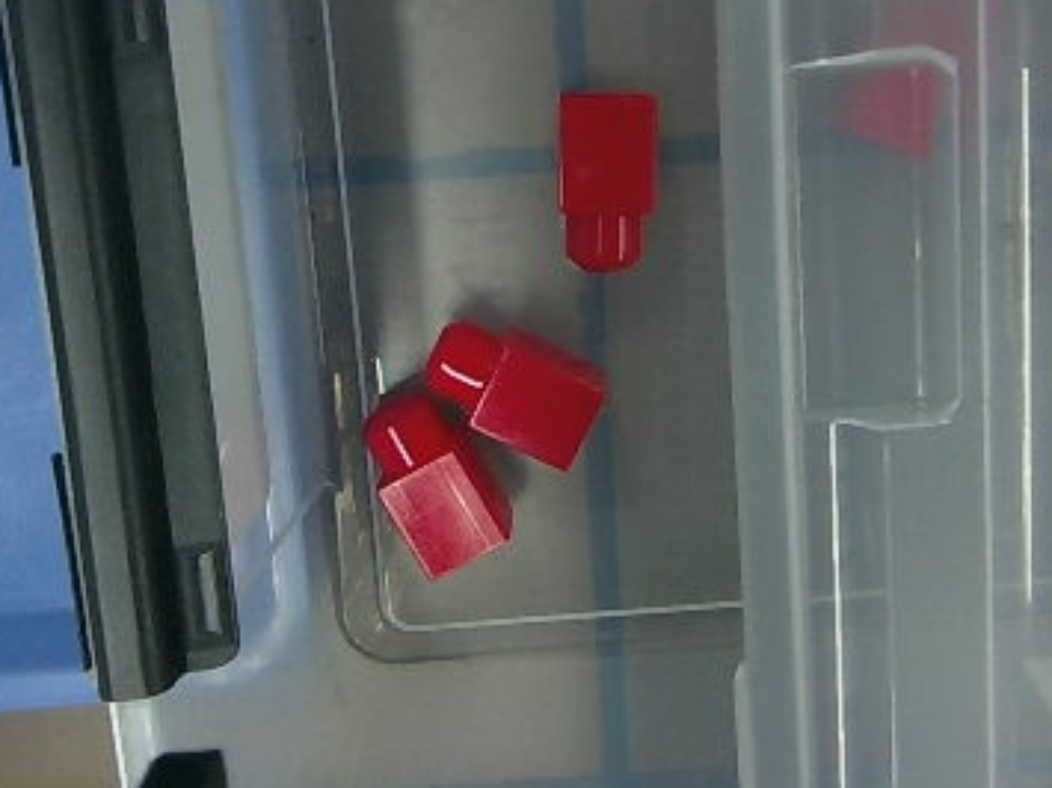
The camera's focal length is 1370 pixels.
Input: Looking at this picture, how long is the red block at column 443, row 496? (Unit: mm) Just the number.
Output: 58
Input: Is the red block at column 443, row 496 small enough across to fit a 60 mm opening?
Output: Yes.
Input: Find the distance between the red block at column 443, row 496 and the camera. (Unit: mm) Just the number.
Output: 447
